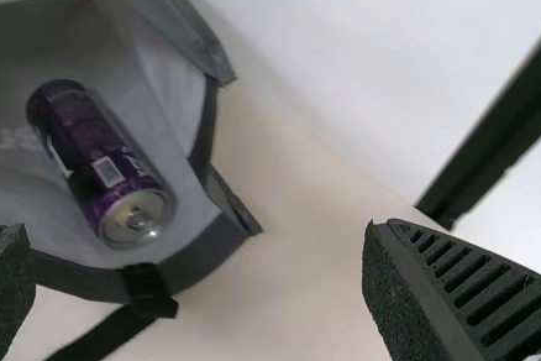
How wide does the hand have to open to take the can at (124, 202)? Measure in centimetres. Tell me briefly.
Maybe 5.0 centimeters.

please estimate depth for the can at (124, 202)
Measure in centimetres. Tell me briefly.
Close to 31.4 centimeters.

